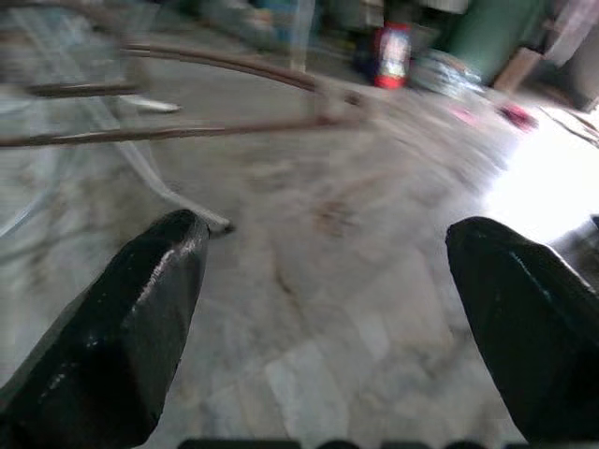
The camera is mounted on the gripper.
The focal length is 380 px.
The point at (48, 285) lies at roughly 84.3 centimetres from the camera.
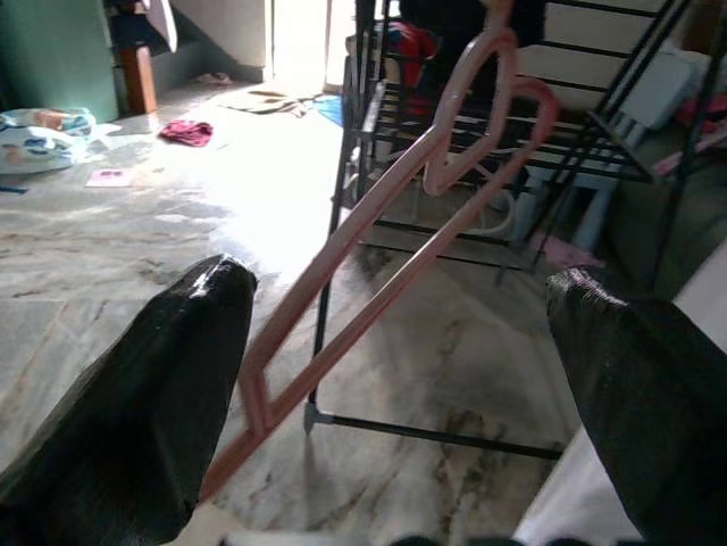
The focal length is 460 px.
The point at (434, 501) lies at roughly 79.3 centimetres from the camera.
